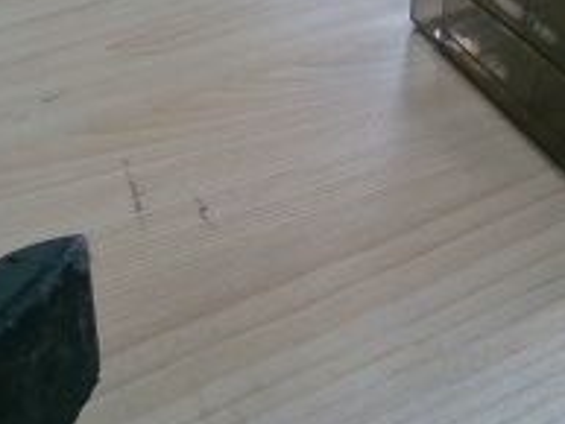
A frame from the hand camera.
In the actual world, the point at (229, 340) is how far from the point at (282, 381)? Answer: They're about 21 millimeters apart.
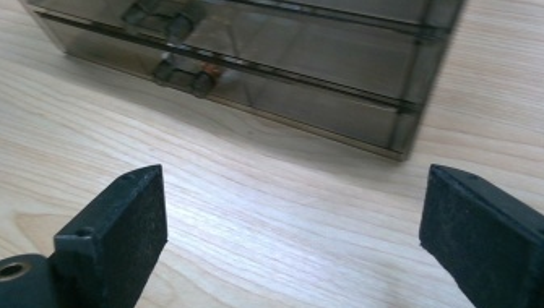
In the actual world, the point at (44, 196) is how far from the point at (270, 135)? Answer: They're about 123 millimeters apart.
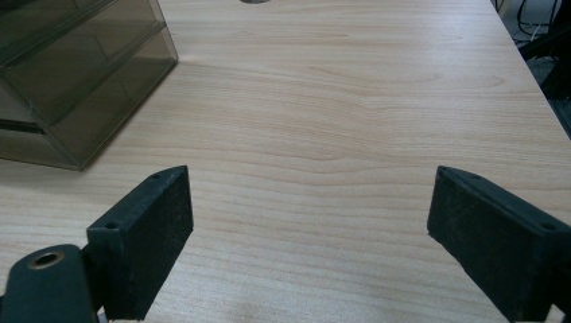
In the actual world, the point at (158, 54) is how far from the point at (127, 53)? Answer: They're about 33 millimeters apart.
